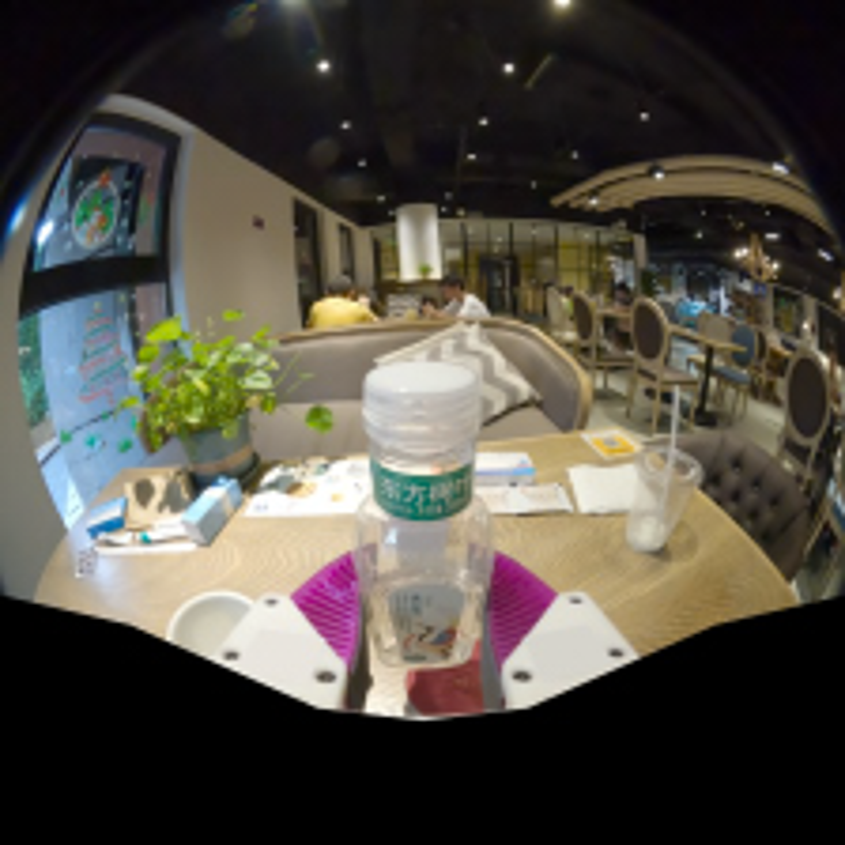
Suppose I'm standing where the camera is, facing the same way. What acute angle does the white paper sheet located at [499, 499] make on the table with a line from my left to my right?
9°

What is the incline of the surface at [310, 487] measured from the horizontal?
1°

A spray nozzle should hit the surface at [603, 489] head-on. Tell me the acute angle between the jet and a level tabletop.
90°

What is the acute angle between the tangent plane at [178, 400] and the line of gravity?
36°

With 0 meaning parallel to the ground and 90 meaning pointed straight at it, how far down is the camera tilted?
24°

